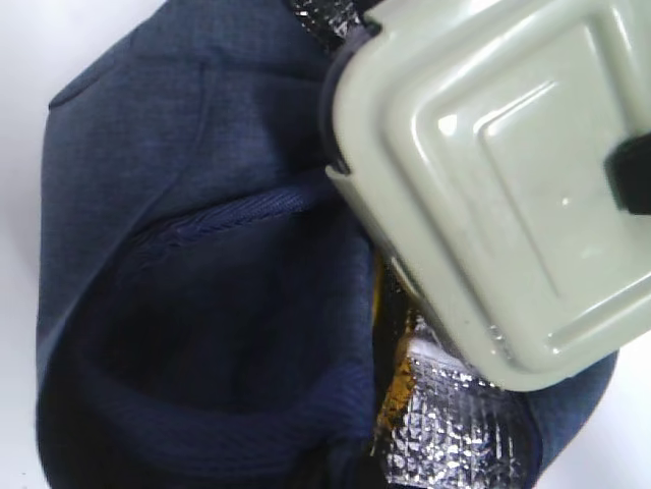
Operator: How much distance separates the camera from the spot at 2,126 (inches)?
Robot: Roughly 11.3 inches.
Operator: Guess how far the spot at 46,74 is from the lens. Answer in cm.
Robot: Roughly 29.9 centimetres.
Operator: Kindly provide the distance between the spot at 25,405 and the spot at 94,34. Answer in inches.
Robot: Roughly 8.6 inches.
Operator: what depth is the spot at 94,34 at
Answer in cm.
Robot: Roughly 31.0 centimetres.
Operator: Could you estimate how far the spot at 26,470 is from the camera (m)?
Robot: Roughly 0.260 metres.
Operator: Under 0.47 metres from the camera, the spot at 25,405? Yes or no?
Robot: Yes.
